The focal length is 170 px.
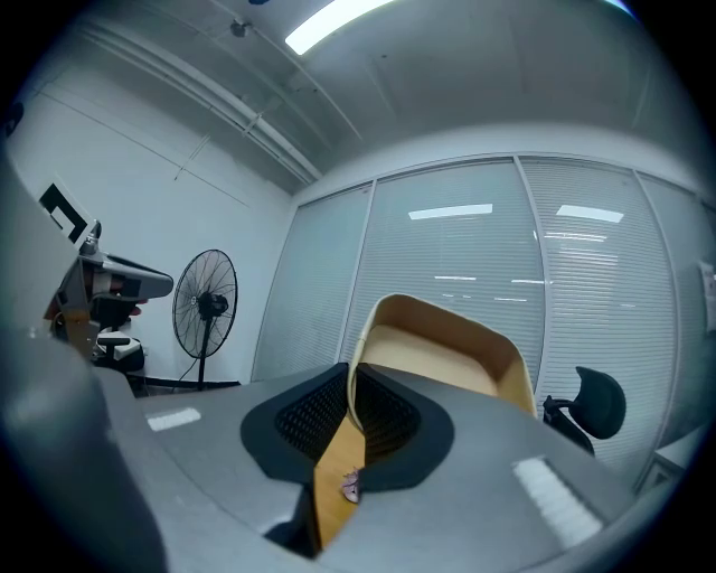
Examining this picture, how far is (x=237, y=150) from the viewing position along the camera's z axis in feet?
4.562

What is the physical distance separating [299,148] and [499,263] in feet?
8.134

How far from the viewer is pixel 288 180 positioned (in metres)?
1.958

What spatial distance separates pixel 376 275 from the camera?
3.394ft

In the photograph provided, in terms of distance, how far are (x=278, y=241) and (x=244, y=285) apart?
642 millimetres

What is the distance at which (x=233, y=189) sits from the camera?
4.689ft

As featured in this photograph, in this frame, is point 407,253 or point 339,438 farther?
point 407,253

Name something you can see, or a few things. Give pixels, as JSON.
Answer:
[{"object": "container", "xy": [448, 351]}]

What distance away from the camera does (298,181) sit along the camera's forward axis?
2071mm

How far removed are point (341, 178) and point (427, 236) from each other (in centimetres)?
113.7

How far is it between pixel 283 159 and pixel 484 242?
1992 millimetres

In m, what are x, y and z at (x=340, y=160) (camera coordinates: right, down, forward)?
(-0.187, -1.390, 1.649)

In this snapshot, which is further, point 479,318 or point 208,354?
point 208,354

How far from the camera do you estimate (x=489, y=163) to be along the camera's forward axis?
79.0 cm

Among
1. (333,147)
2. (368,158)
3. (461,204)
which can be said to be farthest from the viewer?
(333,147)

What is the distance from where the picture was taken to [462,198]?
851 millimetres

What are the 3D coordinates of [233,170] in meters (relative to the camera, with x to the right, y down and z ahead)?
(-1.356, -1.246, 1.399)

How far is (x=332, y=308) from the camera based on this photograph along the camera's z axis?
1146 mm
